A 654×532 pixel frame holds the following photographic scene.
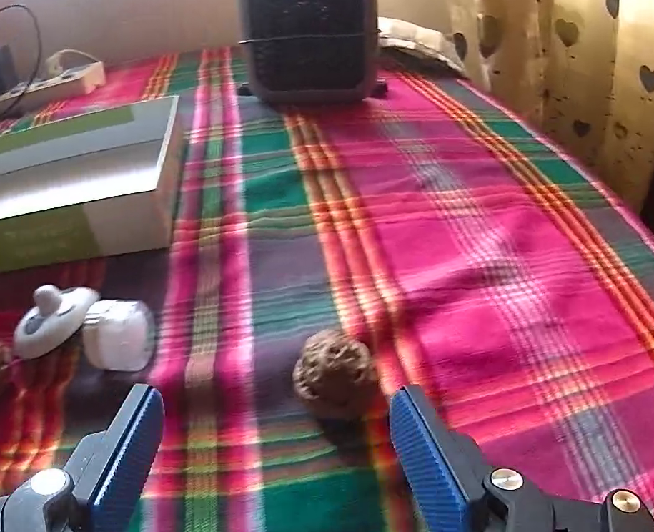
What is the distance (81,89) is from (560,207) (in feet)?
1.73

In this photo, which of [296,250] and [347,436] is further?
[296,250]

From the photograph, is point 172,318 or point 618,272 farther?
point 618,272

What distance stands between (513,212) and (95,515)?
0.25 metres

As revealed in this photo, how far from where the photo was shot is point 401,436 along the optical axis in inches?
4.03

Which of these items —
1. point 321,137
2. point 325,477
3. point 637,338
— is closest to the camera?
point 325,477

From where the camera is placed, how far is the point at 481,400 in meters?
0.15

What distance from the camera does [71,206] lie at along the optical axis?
0.620ft

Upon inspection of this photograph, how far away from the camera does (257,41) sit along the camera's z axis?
0.33 metres

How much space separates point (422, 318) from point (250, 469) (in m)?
0.09

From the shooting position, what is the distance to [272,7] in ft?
1.03

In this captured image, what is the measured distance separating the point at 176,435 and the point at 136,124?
25.7 centimetres

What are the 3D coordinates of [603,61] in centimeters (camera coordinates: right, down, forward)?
(51.0, -36.5, 61.7)

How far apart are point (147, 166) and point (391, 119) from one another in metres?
0.20

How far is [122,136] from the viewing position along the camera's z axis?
12.15 inches

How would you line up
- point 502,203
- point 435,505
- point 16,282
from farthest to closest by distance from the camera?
point 502,203 → point 16,282 → point 435,505

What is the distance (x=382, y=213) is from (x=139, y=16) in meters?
0.57

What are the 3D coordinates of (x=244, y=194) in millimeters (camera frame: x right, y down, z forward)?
(-49, -43, 256)

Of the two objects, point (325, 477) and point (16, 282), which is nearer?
point (325, 477)

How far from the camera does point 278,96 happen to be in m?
0.36

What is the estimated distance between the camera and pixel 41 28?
0.52m

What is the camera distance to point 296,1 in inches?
12.19

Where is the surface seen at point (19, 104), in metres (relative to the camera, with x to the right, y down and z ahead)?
(-0.391, -0.217, 0.441)
